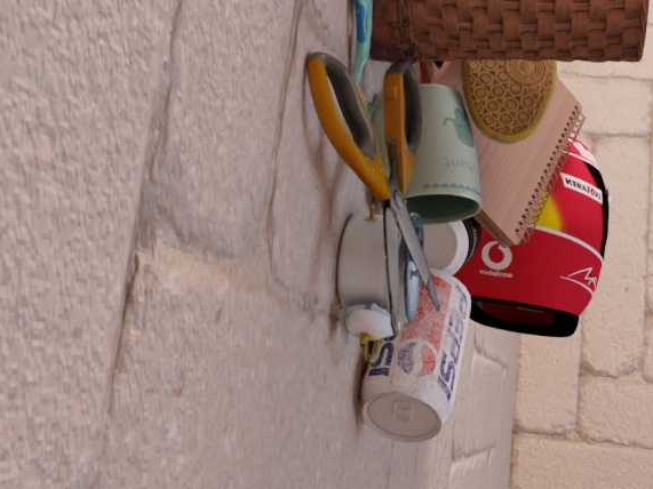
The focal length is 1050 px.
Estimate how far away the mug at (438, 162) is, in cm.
87.3
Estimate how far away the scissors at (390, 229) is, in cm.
73.4
